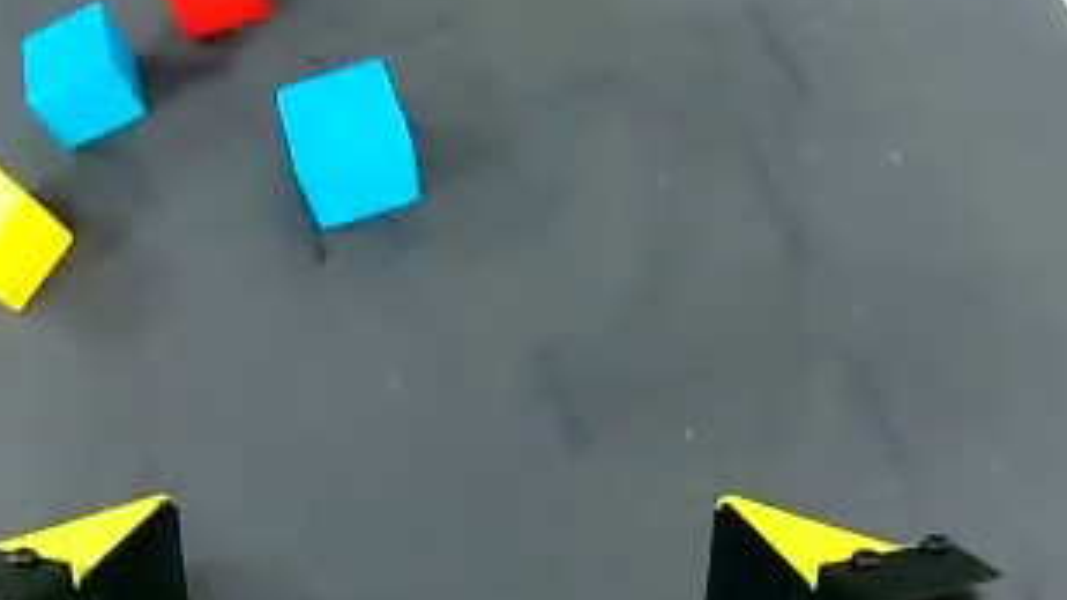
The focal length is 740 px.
What's the minimum gripper opening that fits around the blue cube at x=348, y=130 (centimetres)? Leave out the unit.
Answer:
3.0
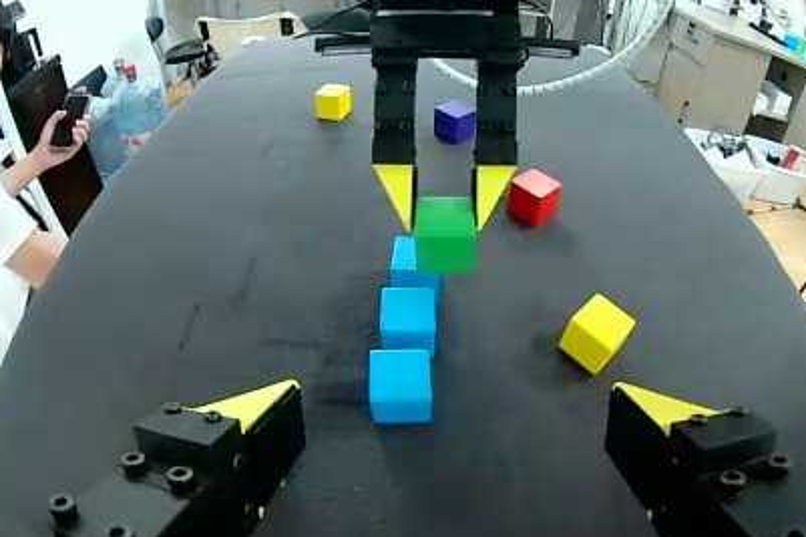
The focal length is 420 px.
What's the minimum gripper opening that fits around the green cube at x=445, y=220 (centimetres)? Leave out the unit.
Answer:
2.9
